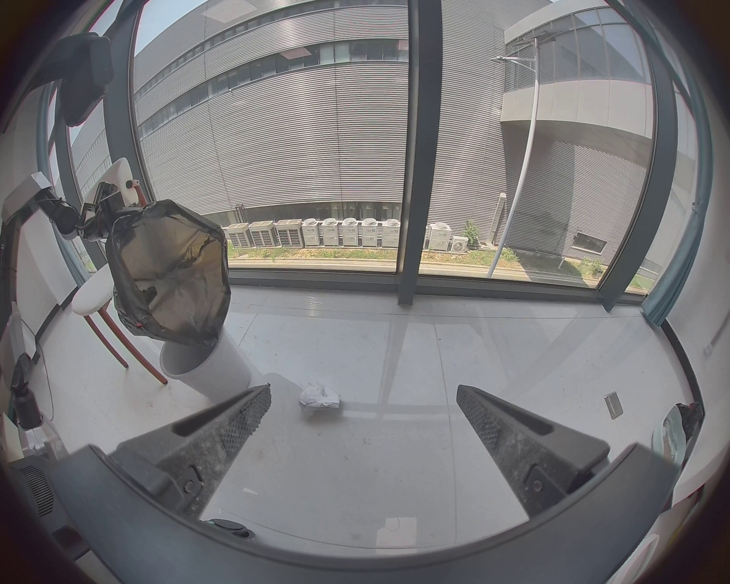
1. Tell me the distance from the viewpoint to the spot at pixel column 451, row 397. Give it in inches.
21.7 inches, roughly.
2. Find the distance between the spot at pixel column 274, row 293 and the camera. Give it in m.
About 0.933 metres from the camera.
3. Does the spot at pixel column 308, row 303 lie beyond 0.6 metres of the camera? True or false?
True
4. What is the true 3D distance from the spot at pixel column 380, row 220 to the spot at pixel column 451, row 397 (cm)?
Roughly 70.8 centimetres.
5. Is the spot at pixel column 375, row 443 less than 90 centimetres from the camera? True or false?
True
